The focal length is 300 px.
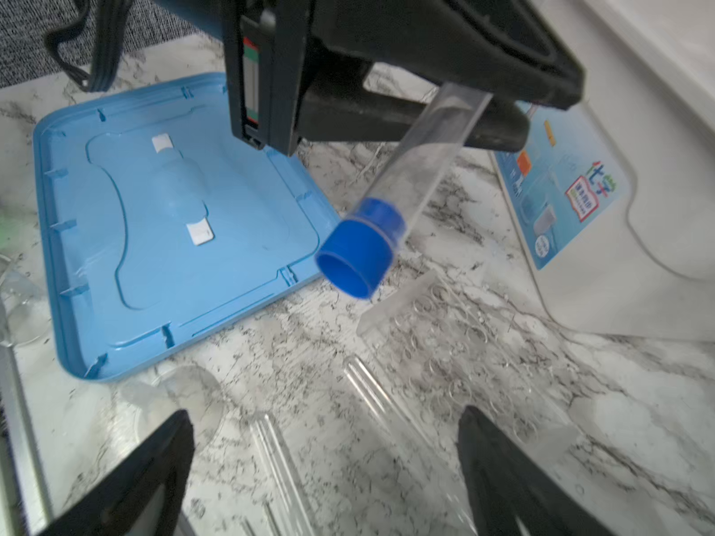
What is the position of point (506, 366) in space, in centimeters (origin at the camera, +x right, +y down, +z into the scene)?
(11.7, 7.4, 26.1)

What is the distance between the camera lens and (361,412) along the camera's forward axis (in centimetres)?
22.6

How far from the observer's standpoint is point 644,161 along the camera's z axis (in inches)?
7.82

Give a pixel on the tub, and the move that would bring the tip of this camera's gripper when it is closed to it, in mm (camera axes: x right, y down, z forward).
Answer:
(669, 233), offset (182, -65, 91)

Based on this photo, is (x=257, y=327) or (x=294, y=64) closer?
(x=294, y=64)

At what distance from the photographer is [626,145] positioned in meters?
0.210

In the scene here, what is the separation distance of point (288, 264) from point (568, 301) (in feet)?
0.761

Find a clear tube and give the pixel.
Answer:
[419, 170]

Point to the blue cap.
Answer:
(352, 257)

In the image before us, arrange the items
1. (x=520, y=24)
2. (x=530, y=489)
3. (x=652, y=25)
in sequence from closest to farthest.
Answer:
(x=530, y=489) → (x=520, y=24) → (x=652, y=25)

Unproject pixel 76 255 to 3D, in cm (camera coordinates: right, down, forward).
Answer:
(-25.4, -1.1, 24.1)

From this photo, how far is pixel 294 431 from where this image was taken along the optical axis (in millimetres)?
211

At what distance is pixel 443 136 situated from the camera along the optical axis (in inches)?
3.34

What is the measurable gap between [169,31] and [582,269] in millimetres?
633

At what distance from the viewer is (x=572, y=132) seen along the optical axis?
25.4 centimetres

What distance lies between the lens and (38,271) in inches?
9.10

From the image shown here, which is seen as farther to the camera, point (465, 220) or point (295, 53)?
point (465, 220)

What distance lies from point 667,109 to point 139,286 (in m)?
0.371

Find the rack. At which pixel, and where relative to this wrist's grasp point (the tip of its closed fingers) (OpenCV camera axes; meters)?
(452,342), offset (0.090, 0.010, 0.169)

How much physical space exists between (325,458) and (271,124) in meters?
0.199

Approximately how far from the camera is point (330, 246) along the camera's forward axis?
0.065 m
